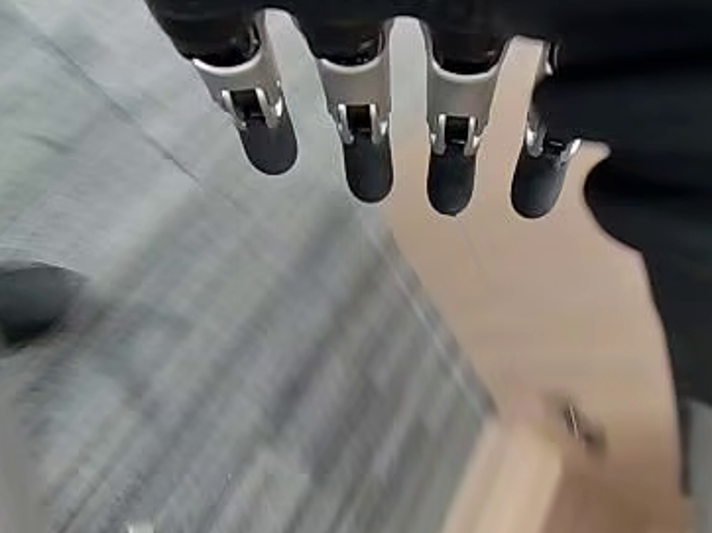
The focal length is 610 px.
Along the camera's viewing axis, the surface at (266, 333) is 26.9 inches out.
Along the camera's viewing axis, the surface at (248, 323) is 26.5 inches out.
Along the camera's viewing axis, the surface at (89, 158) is 24.8 inches out.
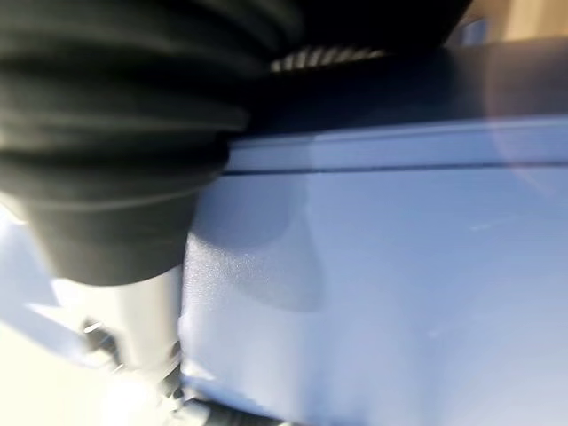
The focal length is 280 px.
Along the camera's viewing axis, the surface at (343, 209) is 3.9 inches out.
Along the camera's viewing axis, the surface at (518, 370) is 4.6 inches out.
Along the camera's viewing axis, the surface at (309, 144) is 3.4 inches out.
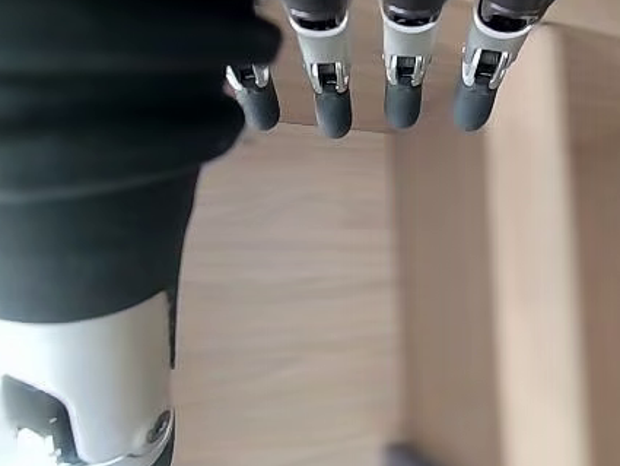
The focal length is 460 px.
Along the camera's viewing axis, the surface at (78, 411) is 4.0 inches out.
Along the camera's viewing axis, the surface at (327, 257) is 26.8 inches out.
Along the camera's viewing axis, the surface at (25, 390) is 3.6 inches out.
